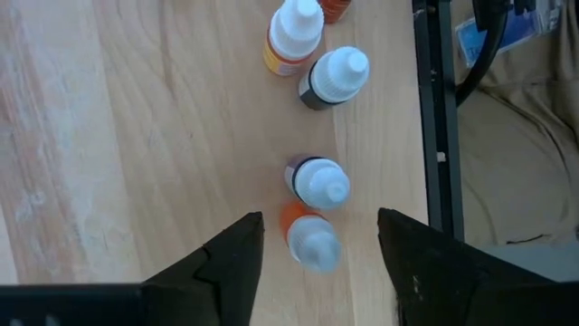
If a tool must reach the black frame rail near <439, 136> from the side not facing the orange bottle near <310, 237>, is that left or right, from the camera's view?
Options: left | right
right
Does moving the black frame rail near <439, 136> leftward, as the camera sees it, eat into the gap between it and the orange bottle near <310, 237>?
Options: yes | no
yes
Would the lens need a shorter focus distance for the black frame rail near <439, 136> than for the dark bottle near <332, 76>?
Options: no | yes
no
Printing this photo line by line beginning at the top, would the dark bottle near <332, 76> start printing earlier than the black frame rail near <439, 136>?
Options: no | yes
yes
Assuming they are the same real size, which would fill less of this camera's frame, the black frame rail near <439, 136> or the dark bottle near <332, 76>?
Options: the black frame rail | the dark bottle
the black frame rail
